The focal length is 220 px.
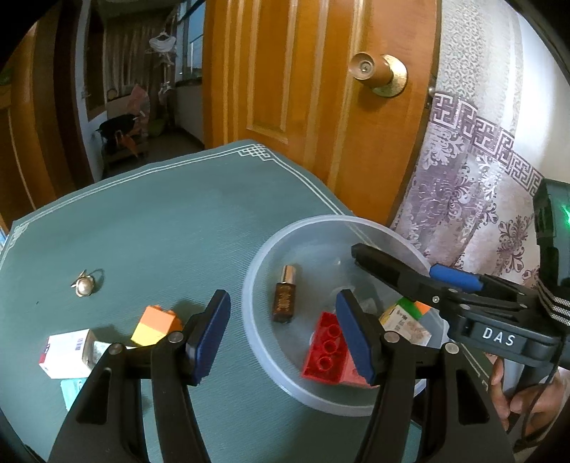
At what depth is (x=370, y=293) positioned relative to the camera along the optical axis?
234 mm

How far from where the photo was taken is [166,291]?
217 millimetres

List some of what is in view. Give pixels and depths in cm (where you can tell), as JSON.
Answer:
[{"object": "white box", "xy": [68, 353]}, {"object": "pearl ring", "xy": [84, 285]}, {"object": "wooden door", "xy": [303, 89], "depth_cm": 37.8}, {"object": "patterned curtain", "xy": [474, 185]}, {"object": "red brick", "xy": [326, 351], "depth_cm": 16.6}, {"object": "brown bottle", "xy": [284, 299], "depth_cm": 20.2}]

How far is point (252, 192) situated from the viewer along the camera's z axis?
37.1 centimetres

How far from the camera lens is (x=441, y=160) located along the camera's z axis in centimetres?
21.2

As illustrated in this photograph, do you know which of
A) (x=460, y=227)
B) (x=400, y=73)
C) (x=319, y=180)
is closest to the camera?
(x=400, y=73)

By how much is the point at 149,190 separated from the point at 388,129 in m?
0.43

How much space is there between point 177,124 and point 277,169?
12.880ft

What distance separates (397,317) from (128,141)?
2654 mm

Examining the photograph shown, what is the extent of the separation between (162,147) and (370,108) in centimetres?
310.3

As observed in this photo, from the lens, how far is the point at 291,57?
0.35 meters

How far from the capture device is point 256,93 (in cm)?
49.5

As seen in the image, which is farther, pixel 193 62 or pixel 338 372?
pixel 193 62

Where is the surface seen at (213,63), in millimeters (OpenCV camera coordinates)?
(-253, -646, 594)

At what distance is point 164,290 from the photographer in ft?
0.71

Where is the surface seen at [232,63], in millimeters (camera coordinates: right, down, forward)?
(-156, -548, 517)

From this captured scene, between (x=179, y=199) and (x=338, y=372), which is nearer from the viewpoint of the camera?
(x=338, y=372)

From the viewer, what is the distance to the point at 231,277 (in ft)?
0.80
